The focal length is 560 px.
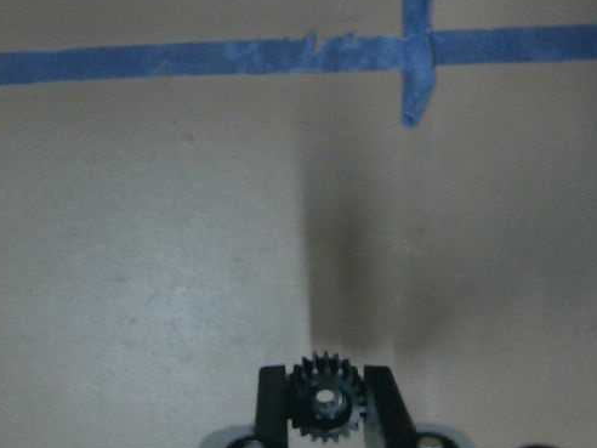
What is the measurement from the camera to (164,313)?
0.613 feet

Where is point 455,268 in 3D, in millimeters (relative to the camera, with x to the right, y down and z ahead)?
(48, 14, 175)

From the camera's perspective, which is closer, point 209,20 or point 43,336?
point 209,20

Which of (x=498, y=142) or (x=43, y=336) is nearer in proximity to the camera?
(x=498, y=142)

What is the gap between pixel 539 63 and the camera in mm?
163

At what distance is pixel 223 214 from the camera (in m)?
0.179

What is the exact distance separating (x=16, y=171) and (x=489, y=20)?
0.156 metres

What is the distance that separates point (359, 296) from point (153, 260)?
6.8 centimetres

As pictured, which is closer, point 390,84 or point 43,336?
point 390,84

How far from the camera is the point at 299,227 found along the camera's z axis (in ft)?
0.583

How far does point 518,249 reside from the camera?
6.79 inches

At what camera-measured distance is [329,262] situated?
179 mm

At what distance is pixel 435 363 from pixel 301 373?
0.052m

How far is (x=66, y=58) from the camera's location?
0.575 feet

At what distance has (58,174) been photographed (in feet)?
0.597

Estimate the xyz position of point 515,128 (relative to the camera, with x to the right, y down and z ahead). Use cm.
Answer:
(6.4, -2.8, 16.7)

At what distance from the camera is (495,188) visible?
0.558 ft

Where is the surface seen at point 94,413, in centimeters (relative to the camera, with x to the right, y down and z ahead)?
(-7.0, 6.5, 19.6)

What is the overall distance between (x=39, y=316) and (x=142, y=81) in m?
0.087

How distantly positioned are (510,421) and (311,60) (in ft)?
0.422
